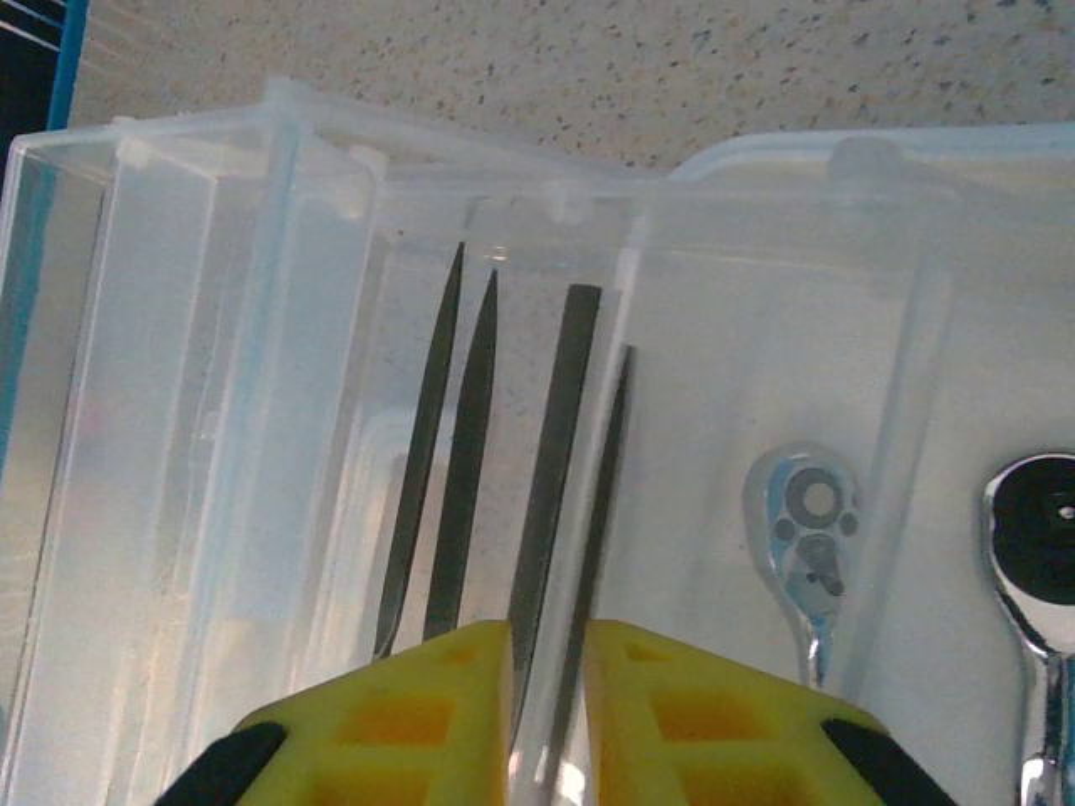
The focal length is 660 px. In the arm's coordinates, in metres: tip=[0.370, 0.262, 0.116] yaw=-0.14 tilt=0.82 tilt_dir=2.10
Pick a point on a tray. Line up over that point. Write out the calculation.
Tray: pixel (943, 387)
Where the gripper would land: (758, 583)
Offset right in the picture ~ 0.048 m
Offset up in the picture ~ 0.048 m
Picture right, in the arm's axes = (cos(yaw), sin(yaw)) = (cos(-0.14), sin(-0.14)) = (0.990, -0.140)
Picture up, in the arm's axes = (-sin(yaw), cos(yaw)) = (0.140, 0.990)
Move = offset right * picture right + offset up * picture up = 0.048 * (0.990, -0.140) + 0.048 * (0.140, 0.990) = (0.054, 0.041) m
New position = tip + move = (0.370, 0.262) + (0.054, 0.041) = (0.424, 0.303) m
Length of the move = sqrt(0.054**2 + 0.041**2) = 0.068 m
Lined up to begin with (within 0.02 m)? 0.068 >= 0.02, so no
